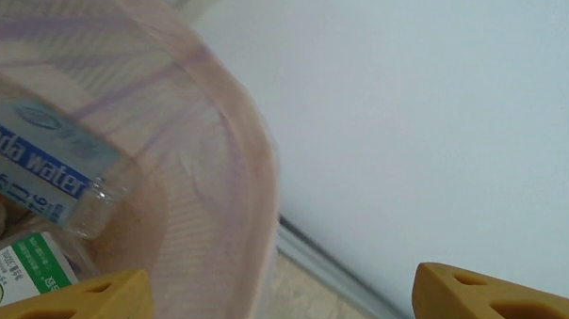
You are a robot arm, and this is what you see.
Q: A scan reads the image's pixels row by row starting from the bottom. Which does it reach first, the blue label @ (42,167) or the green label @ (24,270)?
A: the green label
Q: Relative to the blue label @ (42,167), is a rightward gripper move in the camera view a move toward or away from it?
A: away from
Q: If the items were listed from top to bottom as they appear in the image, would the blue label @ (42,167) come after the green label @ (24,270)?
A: no
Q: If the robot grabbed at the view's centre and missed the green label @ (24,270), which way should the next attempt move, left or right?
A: left
